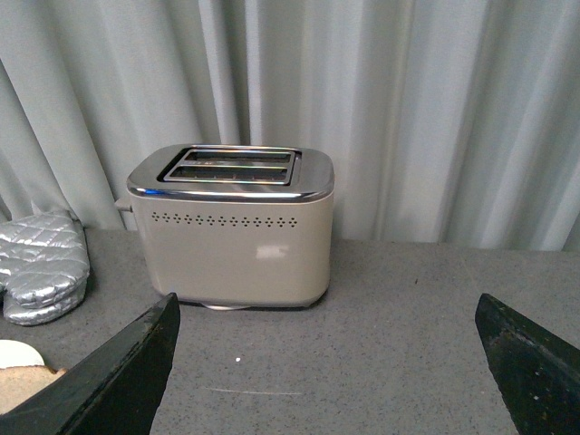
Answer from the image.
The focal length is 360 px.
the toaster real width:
236 mm.
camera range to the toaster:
413 mm.
